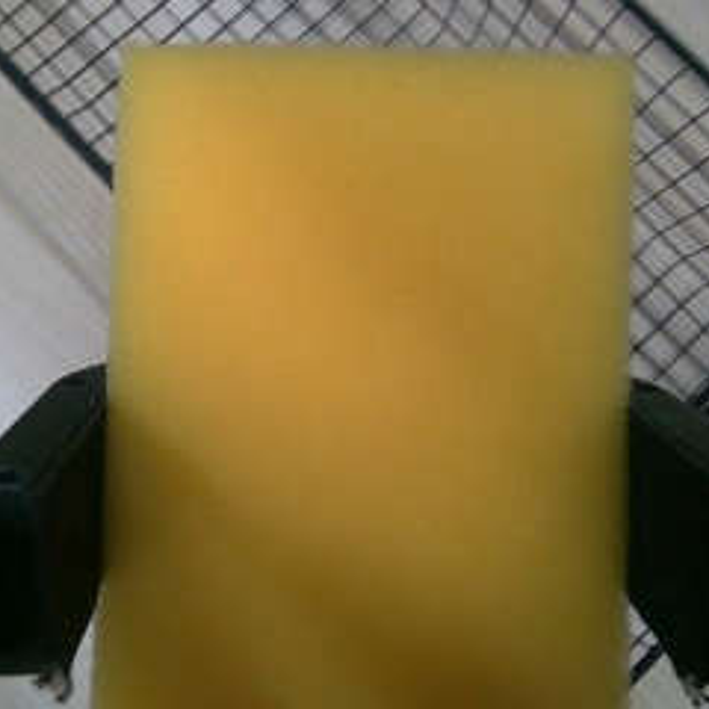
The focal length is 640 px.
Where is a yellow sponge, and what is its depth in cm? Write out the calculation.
Location: (367, 459)
Opposite edges: (111, 376), (625, 382)
Span in the image = sqrt((625 - 111)^2 + (382 - 376)^2) = 514 px
Real span: about 6.6 cm
Depth = focal length * real span / span in the image = 640 * 6.6 / 514 = 8.2 cm
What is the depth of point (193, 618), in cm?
8.1
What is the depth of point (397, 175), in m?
0.08
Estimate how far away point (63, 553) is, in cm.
7.2
